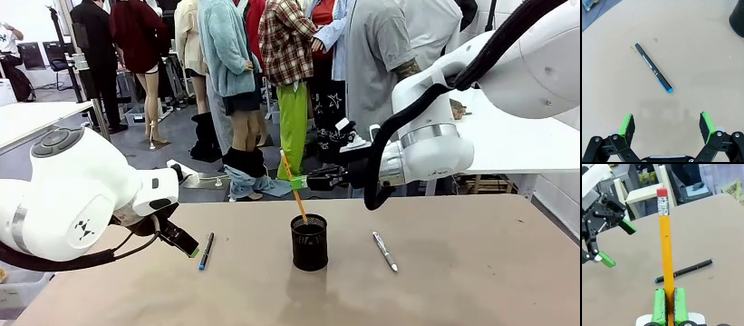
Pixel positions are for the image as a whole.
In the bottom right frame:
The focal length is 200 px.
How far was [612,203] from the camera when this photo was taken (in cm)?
39.3

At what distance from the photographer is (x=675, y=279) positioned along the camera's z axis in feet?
1.377

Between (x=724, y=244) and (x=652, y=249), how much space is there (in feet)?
0.608

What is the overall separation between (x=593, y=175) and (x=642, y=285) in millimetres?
253

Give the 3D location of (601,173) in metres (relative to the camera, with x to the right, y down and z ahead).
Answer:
(-0.094, -0.110, 0.284)

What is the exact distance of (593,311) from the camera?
0.407m

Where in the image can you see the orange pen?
(666, 239)

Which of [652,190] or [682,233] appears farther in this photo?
[652,190]

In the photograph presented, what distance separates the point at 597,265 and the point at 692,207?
13.60 inches

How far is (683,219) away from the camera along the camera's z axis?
0.598 meters

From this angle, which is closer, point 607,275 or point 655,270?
point 655,270

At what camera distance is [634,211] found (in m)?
1.527

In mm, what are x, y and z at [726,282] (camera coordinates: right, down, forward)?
(124, 72, 375)

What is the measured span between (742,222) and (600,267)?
403 millimetres

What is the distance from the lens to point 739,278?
37.3 centimetres

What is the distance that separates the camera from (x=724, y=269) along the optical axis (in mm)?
402

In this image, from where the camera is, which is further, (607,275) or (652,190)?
(652,190)

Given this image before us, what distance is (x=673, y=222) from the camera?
0.599m
